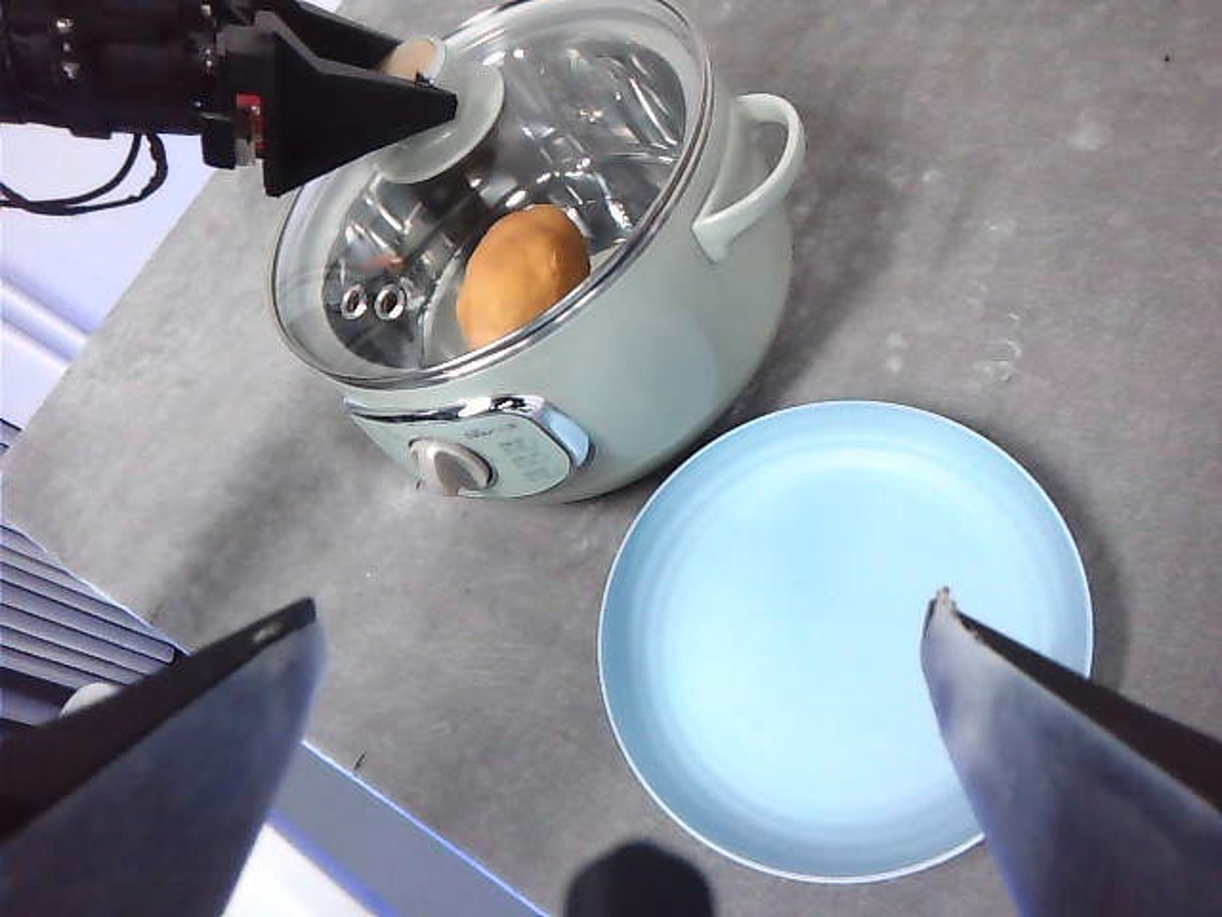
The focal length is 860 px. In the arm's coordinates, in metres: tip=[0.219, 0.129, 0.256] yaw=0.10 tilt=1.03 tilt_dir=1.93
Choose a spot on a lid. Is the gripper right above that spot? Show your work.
Lid: pixel (596, 128)
Spot straight below the gripper: (871, 872)
Gap right in the image ≈ -0.076 m
Gap up in the image ≈ 0.352 m
Image right, in the arm's axes = (cos(yaw), sin(yaw)) = (cos(0.10), sin(0.10)) = (0.995, 0.100)
Image up, in the arm's axes = (-sin(yaw), cos(yaw)) = (-0.100, 0.995)
Move = gap right × image right + gap up × image up = -0.076 × (0.995, 0.100) + 0.352 × (-0.100, 0.995) = (-0.111, 0.343) m
New position = tip + move = (0.219, 0.129) + (-0.111, 0.343) = (0.108, 0.472) m
Length of the move = √((-0.111)² + 0.343²) = 0.361 m
Lined up (within 0.02 m)? 0.361 ≥ 0.02, so no
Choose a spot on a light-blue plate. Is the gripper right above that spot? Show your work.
Light-blue plate: pixel (778, 572)
Spot straight below the gripper: (871, 872)
Gap right in the image ≈ -0.023 m
Gap up in the image ≈ 0.125 m
Image right, in the arm's axes = (cos(yaw), sin(yaw)) = (cos(0.10), sin(0.10)) = (0.995, 0.100)
Image up, in the arm's axes = (-sin(yaw), cos(yaw)) = (-0.100, 0.995)
Move = gap right × image right + gap up × image up = -0.023 × (0.995, 0.100) + 0.125 × (-0.100, 0.995) = (-0.035, 0.122) m
New position = tip + move = (0.219, 0.129) + (-0.035, 0.122) = (0.184, 0.251) m
Length of the move = √((-0.035)² + 0.122²) = 0.127 m
Lined up (within 0.02 m)? 0.127 ≥ 0.02, so no
